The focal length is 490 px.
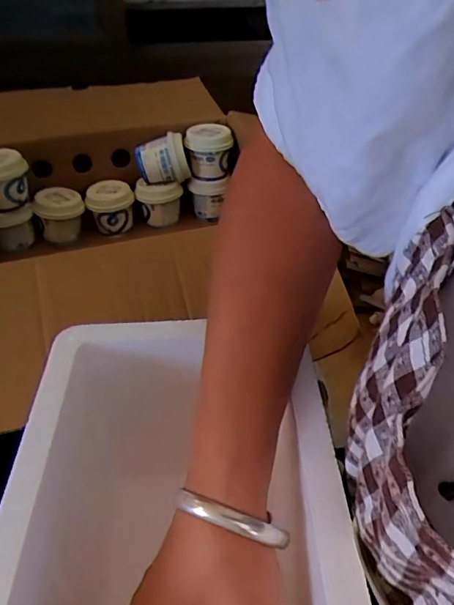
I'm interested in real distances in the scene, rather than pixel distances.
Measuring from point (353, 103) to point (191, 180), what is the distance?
1.829 ft

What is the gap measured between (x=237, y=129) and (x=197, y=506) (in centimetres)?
59.5

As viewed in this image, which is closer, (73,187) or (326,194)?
(326,194)

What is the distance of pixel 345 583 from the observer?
0.676ft

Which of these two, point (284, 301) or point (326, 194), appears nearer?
point (326, 194)

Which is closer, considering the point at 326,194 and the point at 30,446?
the point at 326,194

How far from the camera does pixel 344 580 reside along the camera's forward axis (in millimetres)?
207

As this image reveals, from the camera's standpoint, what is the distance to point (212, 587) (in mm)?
221

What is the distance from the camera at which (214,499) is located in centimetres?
23.4

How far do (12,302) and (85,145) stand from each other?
13.55 inches

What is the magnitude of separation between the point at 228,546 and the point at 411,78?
207 millimetres

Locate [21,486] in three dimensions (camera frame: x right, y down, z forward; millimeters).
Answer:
(-102, 91, 240)

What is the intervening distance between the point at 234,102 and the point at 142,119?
745mm

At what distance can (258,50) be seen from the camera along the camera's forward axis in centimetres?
128.4

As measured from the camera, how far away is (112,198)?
0.693 meters

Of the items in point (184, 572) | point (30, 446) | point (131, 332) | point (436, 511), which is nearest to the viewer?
point (436, 511)

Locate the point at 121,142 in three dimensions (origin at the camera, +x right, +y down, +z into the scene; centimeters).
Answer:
(-15.3, -23.1, 70.2)

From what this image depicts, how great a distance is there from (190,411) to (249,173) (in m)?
0.154

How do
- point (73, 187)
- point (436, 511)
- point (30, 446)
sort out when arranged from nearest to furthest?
point (436, 511) < point (30, 446) < point (73, 187)

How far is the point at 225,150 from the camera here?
2.247ft

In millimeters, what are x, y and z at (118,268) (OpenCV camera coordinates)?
(-97, -31, 438)

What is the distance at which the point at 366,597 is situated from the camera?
0.201m

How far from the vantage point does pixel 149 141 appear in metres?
0.697
